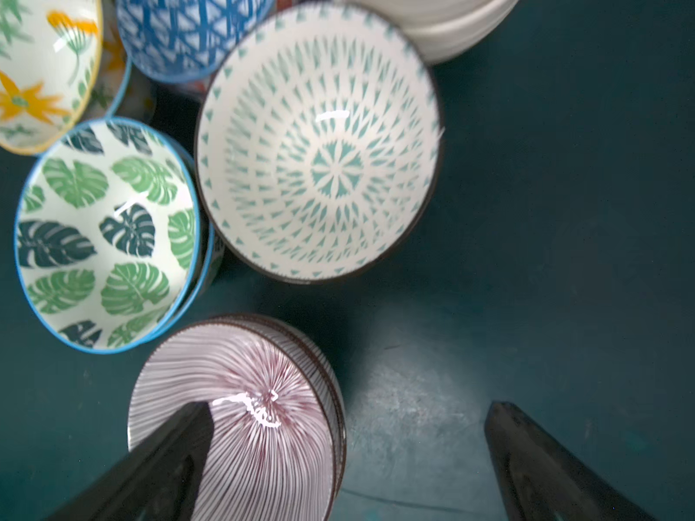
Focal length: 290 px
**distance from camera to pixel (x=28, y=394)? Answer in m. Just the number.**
0.248

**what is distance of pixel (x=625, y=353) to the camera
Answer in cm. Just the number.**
17.8

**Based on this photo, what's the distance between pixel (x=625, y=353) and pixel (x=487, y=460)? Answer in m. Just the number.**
0.101

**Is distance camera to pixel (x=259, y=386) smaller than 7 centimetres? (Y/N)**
N

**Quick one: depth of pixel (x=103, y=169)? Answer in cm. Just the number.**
18.7

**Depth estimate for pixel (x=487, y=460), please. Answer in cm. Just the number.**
18.7

